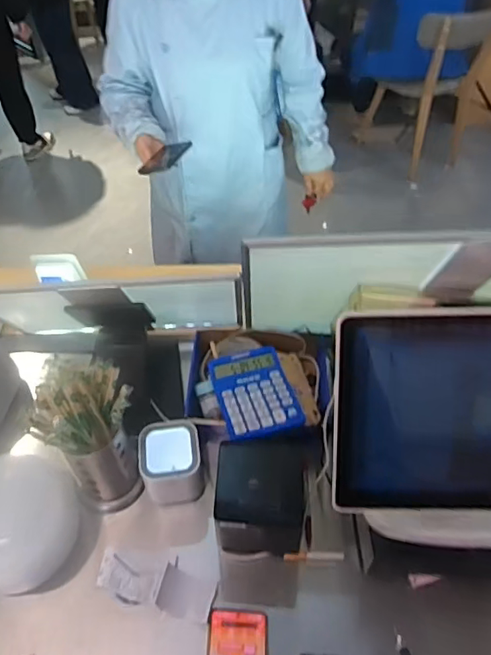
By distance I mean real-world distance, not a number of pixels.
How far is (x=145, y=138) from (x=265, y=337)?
54.9cm

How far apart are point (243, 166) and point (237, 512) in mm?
864

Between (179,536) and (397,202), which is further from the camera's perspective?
(397,202)

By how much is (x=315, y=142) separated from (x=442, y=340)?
932 mm

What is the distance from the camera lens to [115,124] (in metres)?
1.21

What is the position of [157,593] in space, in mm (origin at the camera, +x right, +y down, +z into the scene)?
(-123, 361, 737)

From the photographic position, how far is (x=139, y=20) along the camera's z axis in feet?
3.48

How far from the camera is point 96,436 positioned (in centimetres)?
75.2

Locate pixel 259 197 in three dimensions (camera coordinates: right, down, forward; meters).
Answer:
(0.036, -0.348, 1.352)

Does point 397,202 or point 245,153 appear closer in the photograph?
point 245,153

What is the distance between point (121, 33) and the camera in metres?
1.10

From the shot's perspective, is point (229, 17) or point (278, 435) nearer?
point (278, 435)

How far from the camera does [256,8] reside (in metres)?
1.06

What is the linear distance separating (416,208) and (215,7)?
151.4 centimetres

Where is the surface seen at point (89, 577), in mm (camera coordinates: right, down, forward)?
(-244, 383, 823)

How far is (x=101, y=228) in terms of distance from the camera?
2304mm

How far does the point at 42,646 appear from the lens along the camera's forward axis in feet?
2.58

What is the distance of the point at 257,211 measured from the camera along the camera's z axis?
54.36 inches

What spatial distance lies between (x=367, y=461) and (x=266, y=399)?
276mm

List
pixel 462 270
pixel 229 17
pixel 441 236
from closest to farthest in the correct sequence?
pixel 441 236 < pixel 462 270 < pixel 229 17

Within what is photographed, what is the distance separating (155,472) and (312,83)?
97.8cm

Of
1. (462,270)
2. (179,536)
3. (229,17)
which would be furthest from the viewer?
(229,17)

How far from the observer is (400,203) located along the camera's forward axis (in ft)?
8.47
